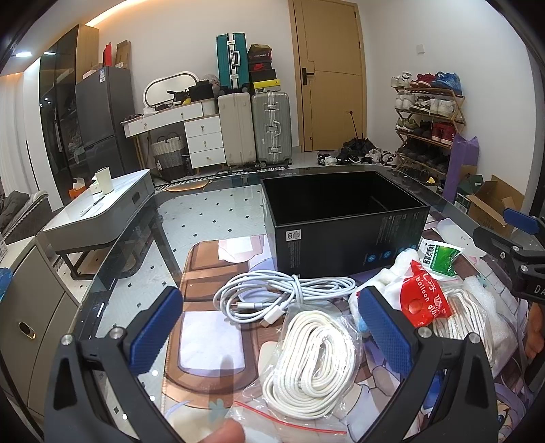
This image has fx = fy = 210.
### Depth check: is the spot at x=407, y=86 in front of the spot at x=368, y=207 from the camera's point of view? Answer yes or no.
No.

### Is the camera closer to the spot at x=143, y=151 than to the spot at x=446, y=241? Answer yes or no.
No.

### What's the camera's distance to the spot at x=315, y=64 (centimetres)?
184 cm.

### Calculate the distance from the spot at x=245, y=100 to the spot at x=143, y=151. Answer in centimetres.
126 cm.

